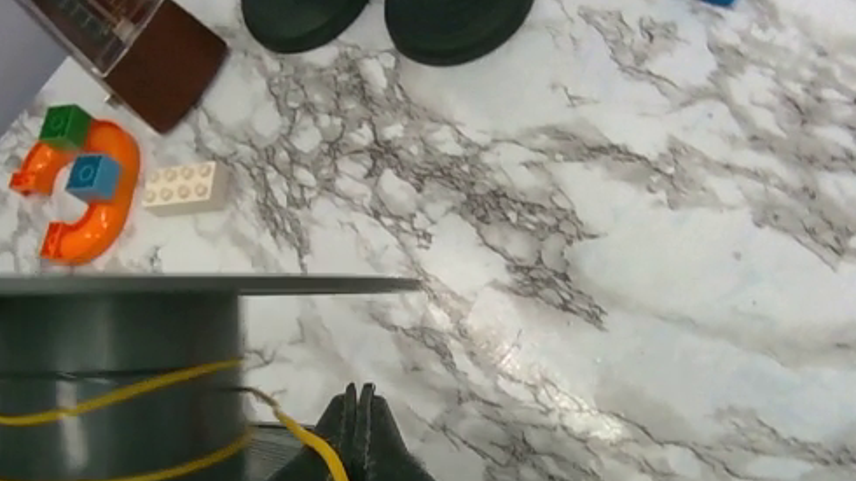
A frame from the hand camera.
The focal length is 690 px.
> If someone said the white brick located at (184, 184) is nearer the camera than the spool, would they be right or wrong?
wrong
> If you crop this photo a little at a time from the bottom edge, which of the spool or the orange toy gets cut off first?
the spool
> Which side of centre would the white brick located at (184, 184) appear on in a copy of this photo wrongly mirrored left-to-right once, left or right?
right
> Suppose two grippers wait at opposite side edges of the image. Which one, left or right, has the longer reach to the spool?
right
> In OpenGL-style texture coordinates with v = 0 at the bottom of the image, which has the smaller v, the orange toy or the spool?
the spool
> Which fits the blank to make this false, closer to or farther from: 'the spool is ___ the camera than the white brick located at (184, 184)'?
farther from
